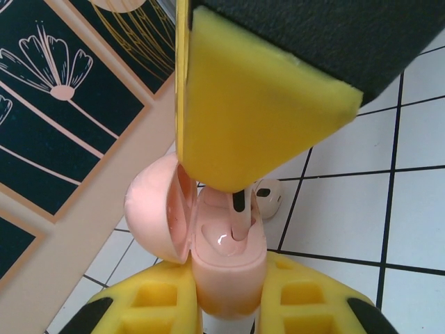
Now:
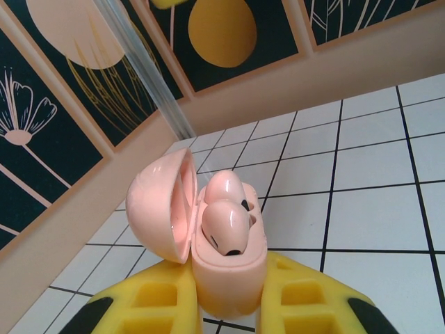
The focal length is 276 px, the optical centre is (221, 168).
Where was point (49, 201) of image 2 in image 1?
[99, 152]
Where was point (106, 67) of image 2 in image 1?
[133, 9]
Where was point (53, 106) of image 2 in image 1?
[89, 58]
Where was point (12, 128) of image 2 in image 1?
[55, 84]
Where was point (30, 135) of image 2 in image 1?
[73, 89]
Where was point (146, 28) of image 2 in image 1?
out of view
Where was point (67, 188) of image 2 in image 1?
[114, 140]
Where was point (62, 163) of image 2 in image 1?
[107, 115]
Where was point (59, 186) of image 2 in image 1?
[107, 137]
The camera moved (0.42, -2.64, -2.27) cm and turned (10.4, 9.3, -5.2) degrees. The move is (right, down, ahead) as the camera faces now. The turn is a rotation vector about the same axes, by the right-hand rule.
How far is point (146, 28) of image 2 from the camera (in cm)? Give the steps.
Match in image 1: out of view, so can't triangulate
Depth ≈ 73.0 cm
